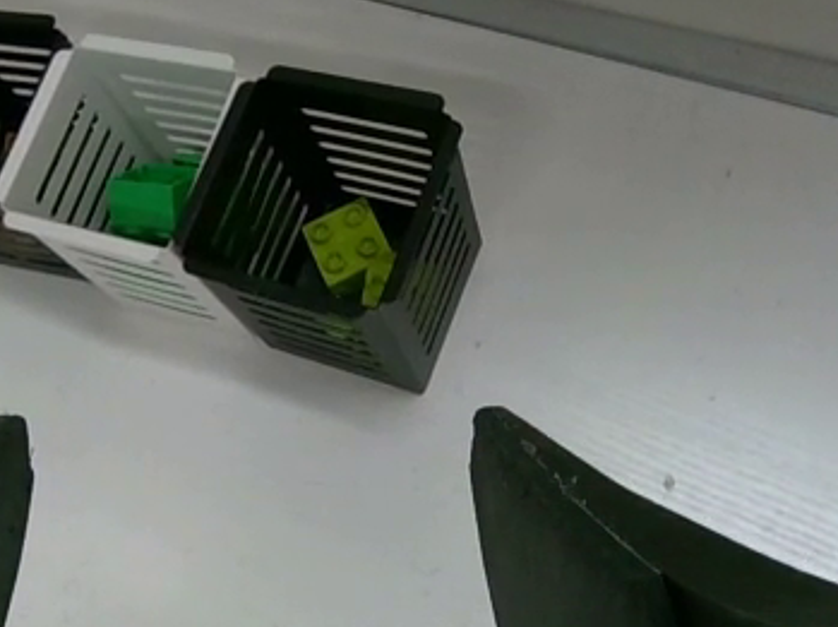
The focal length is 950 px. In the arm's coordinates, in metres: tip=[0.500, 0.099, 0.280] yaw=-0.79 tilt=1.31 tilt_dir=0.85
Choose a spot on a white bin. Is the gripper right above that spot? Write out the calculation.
White bin: at (121, 104)
Spot straight below the gripper: (443, 612)
Gap right in the image ≈ -0.116 m
Gap up in the image ≈ 0.210 m
Image right, in the arm's axes = (cos(yaw), sin(yaw)) = (cos(-0.79), sin(-0.79)) = (0.704, -0.710)
Image up, in the arm's axes = (-sin(yaw), cos(yaw)) = (0.710, 0.704)
Move = gap right * image right + gap up * image up = -0.116 * (0.704, -0.710) + 0.210 * (0.710, 0.704) = (0.067, 0.230) m
Goal = tip + move = (0.500, 0.099) + (0.067, 0.230) = (0.567, 0.329) m
Length of the move = sqrt(0.067^2 + 0.230^2) = 0.240 m
Lined up (within 0.02 m)? 0.240 >= 0.02, so no
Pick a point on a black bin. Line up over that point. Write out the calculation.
Black bin: at (308, 145)
Spot straight below the gripper: (443, 612)
Gap right in the image ≈ -0.033 m
Gap up in the image ≈ 0.176 m
Image right, in the arm's axes = (cos(yaw), sin(yaw)) = (cos(-0.79), sin(-0.79)) = (0.704, -0.710)
Image up, in the arm's axes = (-sin(yaw), cos(yaw)) = (0.710, 0.704)
Move = gap right * image right + gap up * image up = -0.033 * (0.704, -0.710) + 0.176 * (0.710, 0.704) = (0.102, 0.147) m
Goal = tip + move = (0.500, 0.099) + (0.102, 0.147) = (0.602, 0.246) m
Length of the move = sqrt(0.102^2 + 0.147^2) = 0.179 m
Already lined up (within 0.02 m)? 0.179 >= 0.02, so no
